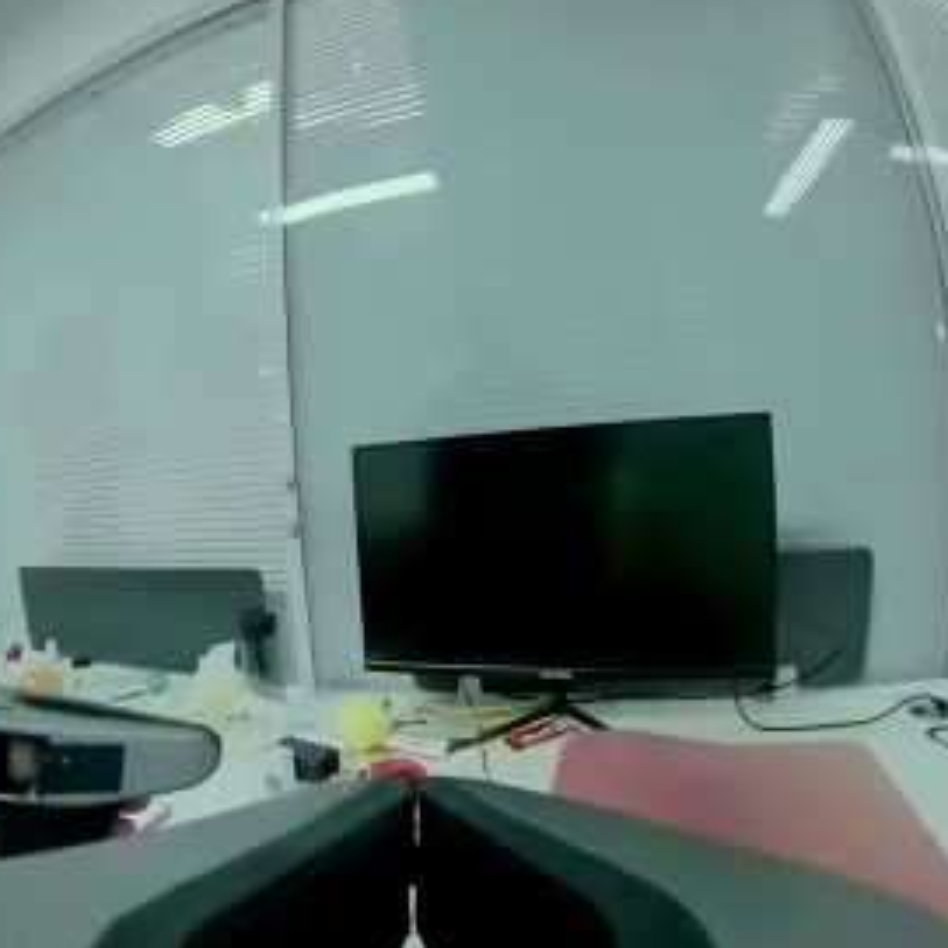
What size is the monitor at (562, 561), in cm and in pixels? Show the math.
Actual size ≈ 60.3 cm
Edges: (361, 573), (773, 549)
Size in pixels = sqrt((773 - 361)^2 + (573 - 549)^2) = 413 px
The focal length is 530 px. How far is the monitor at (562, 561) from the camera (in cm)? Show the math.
Distance from the camera = focal length * actual size / size in pixels = 530 * 60.3 / 413 = 77.4 cm
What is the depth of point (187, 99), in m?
1.01
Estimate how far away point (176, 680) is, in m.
1.09
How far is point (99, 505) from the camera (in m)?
1.18
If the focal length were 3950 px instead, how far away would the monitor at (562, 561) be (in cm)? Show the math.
Distance from the camera = focal length * actual size / size in pixels = 3950 * 60.3 / 413 = 576.7 cm
